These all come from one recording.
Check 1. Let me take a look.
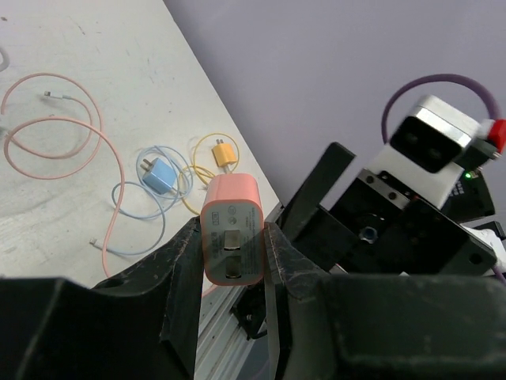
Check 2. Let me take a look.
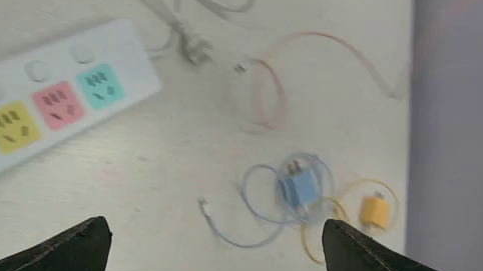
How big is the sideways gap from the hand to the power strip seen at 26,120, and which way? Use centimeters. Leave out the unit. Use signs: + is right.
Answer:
-15.9
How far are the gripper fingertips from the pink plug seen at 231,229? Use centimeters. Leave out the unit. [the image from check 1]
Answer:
1.7
